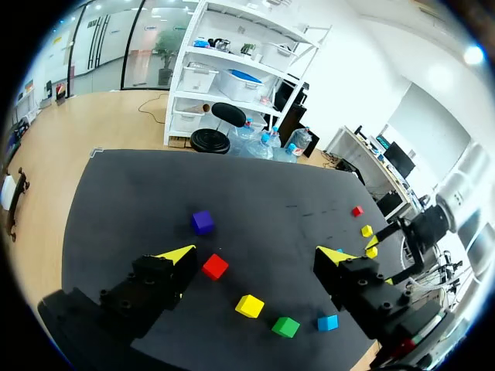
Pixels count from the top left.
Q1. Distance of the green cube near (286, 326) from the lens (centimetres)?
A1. around 18.8 cm

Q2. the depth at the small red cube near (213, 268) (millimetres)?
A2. around 219 mm

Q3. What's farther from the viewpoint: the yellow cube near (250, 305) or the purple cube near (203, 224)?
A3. the purple cube

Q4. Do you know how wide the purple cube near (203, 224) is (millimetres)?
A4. around 36 mm

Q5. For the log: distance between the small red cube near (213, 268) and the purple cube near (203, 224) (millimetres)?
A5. around 78 mm

